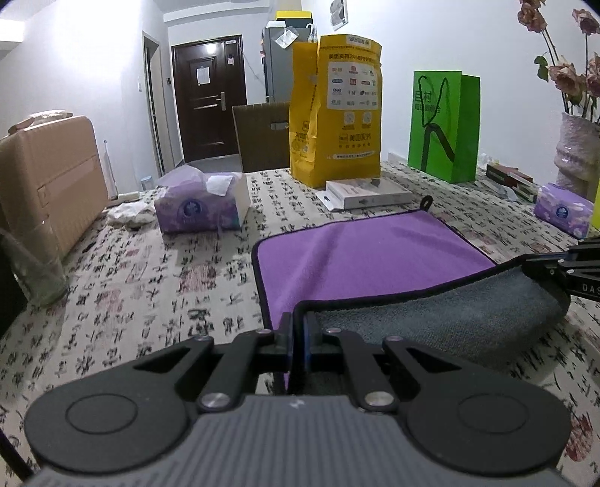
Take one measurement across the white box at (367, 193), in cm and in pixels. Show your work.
Real span ≈ 16.1 cm
Endpoints: (318, 197), (407, 190)
Span in pixels = sqrt((407 - 318)^2 + (197 - 190)^2) = 89 px
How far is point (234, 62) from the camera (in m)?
3.729
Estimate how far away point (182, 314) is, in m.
0.256
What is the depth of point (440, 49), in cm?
88.9
